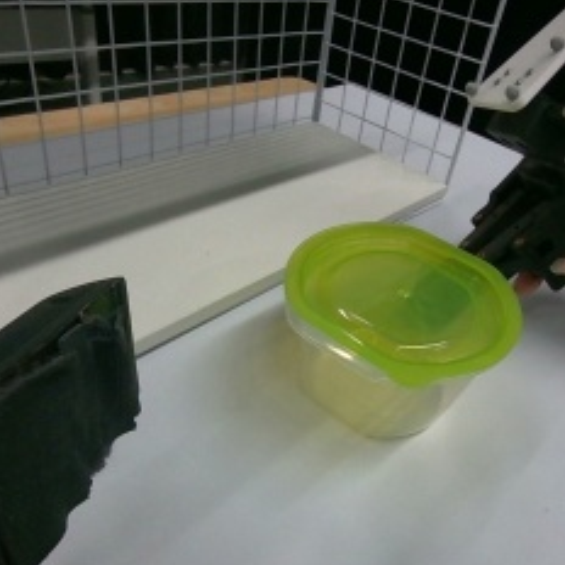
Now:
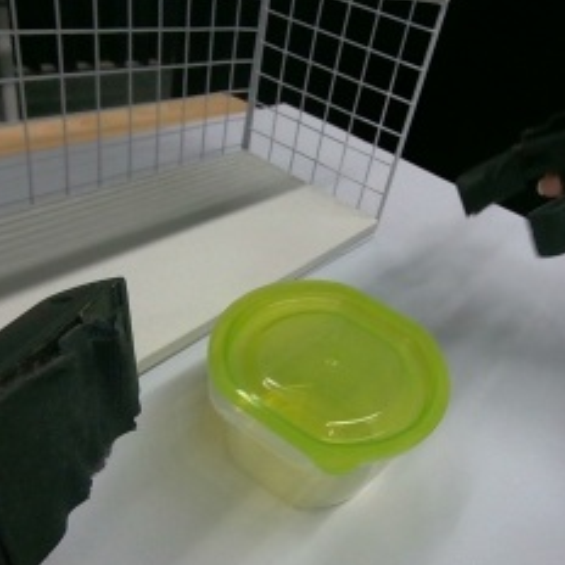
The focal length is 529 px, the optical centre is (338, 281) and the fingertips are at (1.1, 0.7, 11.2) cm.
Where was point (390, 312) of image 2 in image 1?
[458, 253]
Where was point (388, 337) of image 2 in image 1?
[457, 274]
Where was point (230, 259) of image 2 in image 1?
[302, 216]
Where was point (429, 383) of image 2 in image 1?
[500, 314]
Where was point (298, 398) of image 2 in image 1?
[373, 323]
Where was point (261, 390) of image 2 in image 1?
[337, 315]
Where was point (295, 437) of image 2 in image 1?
[372, 355]
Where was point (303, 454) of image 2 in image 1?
[379, 369]
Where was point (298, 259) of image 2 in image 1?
[368, 218]
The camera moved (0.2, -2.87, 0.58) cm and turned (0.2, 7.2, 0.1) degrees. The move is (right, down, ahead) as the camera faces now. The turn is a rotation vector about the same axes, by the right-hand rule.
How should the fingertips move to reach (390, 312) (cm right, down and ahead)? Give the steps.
Same point in image 1: (458, 253)
Lens distortion: small
With the camera's turn undone = (458, 253) rotated by (-0.2, -7.2, -0.1) degrees = (390, 255)
Parallax in y = 255 - 312 = -57 px
Pixels from centre = 255 - 281 = -26 px
Depth = (focal length * move down - pixels from centre * move ahead) / parallax = (529 * (-2.87) - (-26) * 0.58) / (-57) = (-1518.23 - (-15.08)) / (-57) = -1503.15 / (-57) = 26.4 cm
Right of the camera = (x - centre x) * depth / focal length = (390 - 338) * 26.4 / 529 = 2.6 cm
Down from the camera = (y - centre y) * depth / focal length = (312 - 281) * 26.4 / 529 = 1.5 cm
Offset = (right, down, depth) - fingertips = (2.6, 1.5, 26.4) - (1.1, 0.7, 11.2) = (1.5, 0.8, 15.2) cm
Between the fingers? no
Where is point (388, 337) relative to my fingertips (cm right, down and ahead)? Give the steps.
Same point in image 1: (457, 274)
Lens distortion: small
With the camera's turn undone = (457, 274) rotated by (-0.2, -7.2, -0.1) degrees = (389, 276)
Parallax in y = 276 - 337 = -61 px
Pixels from centre = 276 - 281 = -5 px
Depth = (focal length * move down - pixels from centre * move ahead) / parallax = (529 * (-2.87) - (-5) * 0.58) / (-61) = (-1518.23 - (-2.9)) / (-61) = -1515.33 / (-61) = 24.8 cm
Right of the camera = (x - centre x) * depth / focal length = (388 - 338) * 24.8 / 529 = 2.3 cm
Down from the camera = (y - centre y) * depth / focal length = (337 - 281) * 24.8 / 529 = 2.6 cm
Offset = (right, down, depth) - fingertips = (2.3, 2.6, 24.8) - (1.1, 0.7, 11.2) = (1.2, 1.9, 13.6) cm
Between the fingers? no
